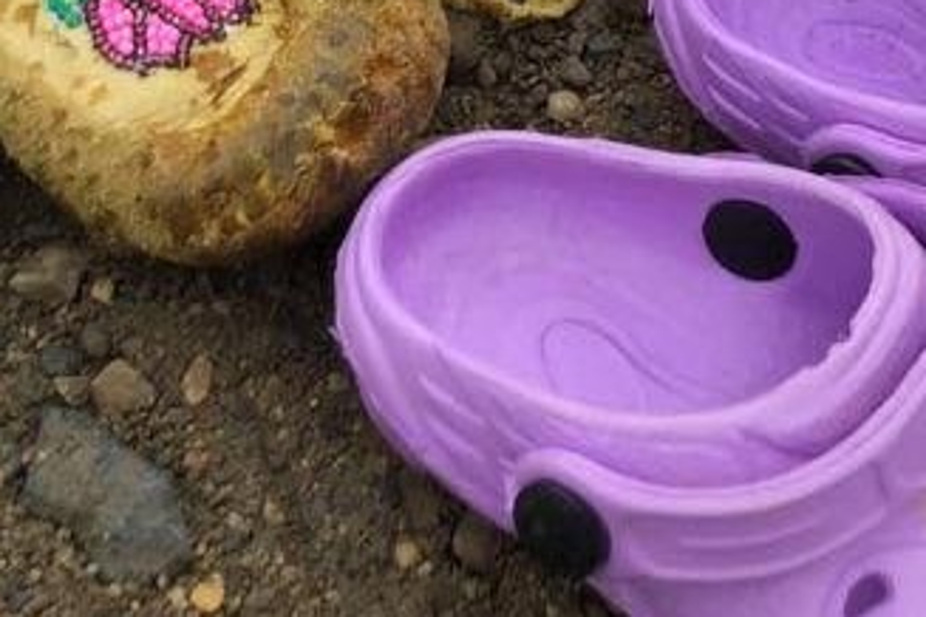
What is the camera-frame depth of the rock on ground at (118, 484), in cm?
70.1
